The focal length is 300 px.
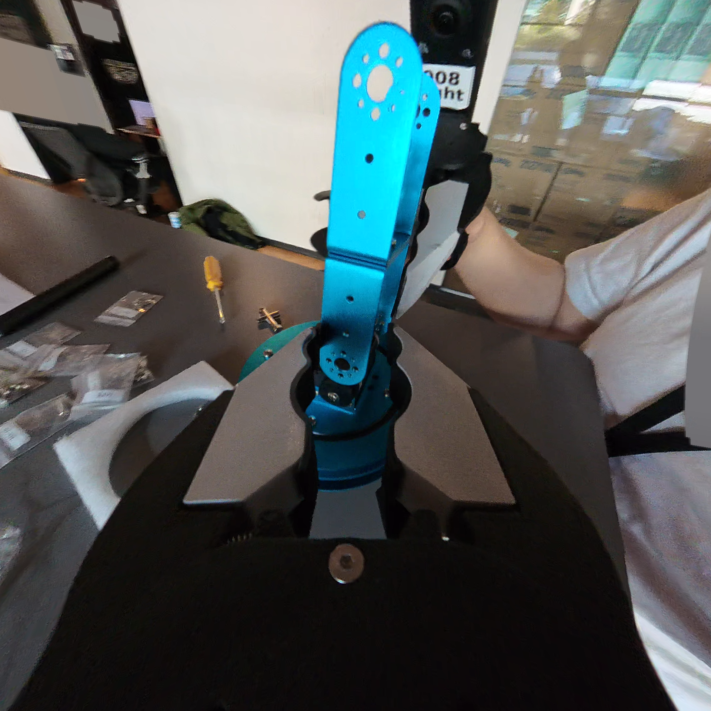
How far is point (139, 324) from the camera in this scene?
32.9cm

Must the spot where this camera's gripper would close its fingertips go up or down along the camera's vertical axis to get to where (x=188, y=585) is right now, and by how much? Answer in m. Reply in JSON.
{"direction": "down", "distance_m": 0.051}

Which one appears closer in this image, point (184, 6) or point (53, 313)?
point (53, 313)

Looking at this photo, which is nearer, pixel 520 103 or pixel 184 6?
pixel 520 103

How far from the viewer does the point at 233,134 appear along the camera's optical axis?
244.4 cm

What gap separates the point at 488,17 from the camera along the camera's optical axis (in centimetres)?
15.5

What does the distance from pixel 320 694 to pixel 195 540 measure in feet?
0.11

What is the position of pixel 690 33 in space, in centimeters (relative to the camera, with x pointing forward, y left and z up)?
(136.4, -153.3, 147.4)

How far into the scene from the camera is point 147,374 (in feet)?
0.91

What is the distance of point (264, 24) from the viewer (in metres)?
1.89

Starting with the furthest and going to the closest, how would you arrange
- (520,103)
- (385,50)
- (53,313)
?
1. (520,103)
2. (53,313)
3. (385,50)

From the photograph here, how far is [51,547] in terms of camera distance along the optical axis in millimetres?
182

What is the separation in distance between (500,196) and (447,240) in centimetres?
233.6

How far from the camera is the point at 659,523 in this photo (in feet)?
0.74

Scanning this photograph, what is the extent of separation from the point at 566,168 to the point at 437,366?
7.948 ft

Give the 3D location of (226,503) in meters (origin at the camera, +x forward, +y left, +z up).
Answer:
(0.063, 0.027, -0.031)

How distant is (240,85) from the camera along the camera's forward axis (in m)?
2.18

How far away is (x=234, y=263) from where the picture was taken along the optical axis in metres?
0.43

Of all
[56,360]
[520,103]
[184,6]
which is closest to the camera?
[56,360]

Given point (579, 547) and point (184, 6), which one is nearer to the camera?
point (579, 547)

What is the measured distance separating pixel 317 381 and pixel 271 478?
9.5 centimetres

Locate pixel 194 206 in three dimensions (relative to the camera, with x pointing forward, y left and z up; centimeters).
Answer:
(288.2, 155.4, 144.3)

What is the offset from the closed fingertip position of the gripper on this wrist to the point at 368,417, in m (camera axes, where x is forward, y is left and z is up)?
(0.020, -0.008, -0.050)

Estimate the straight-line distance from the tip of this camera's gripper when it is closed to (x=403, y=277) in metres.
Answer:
0.04

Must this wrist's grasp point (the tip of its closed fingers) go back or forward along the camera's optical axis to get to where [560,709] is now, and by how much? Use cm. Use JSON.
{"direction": "back", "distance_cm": 11.6}

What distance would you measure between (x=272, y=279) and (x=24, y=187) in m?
0.62

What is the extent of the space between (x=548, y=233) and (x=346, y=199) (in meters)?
2.52
